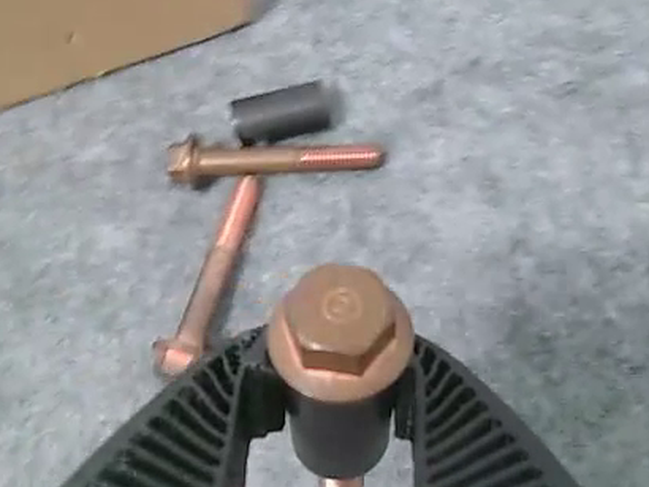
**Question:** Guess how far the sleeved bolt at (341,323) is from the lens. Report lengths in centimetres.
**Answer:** The camera is 10.8 centimetres from the sleeved bolt at (341,323).

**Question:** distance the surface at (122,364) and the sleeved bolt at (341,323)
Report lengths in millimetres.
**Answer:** Looks like 154 millimetres.

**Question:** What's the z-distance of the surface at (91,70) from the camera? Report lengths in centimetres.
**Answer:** The camera is 29.5 centimetres from the surface at (91,70).

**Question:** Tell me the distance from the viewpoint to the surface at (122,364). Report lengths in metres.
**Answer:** I'd estimate 0.243 metres.

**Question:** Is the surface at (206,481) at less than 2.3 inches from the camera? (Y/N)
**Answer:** N

